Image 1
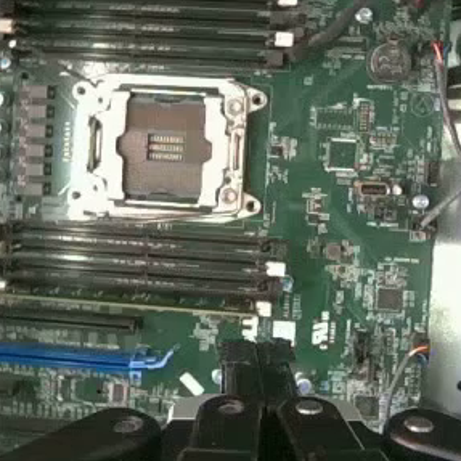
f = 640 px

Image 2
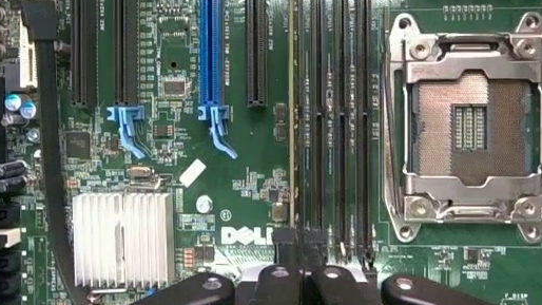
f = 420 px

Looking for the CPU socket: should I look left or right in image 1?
Left
